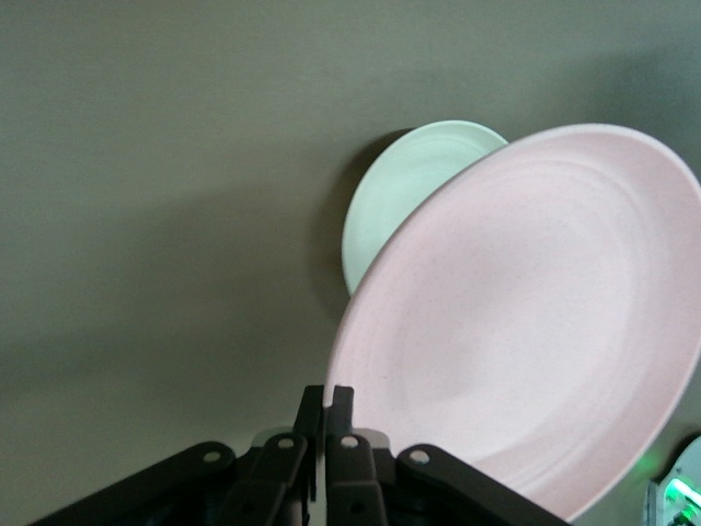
[request] Depth estimate for the point at column 657, row 235, please. Report lengths in cm. Answer in JSON.
[reply] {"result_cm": 17.5}
[request] From this vantage point, how far off is the pink plate seen at column 537, row 318? Report lengths in cm. Answer in JSON.
[reply] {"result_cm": 18.2}
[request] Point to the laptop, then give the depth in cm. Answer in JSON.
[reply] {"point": null, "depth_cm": null}
[request] Could you check if the point at column 561, row 444 is closer to the camera than 12 cm? Answer in JSON.
[reply] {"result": false}
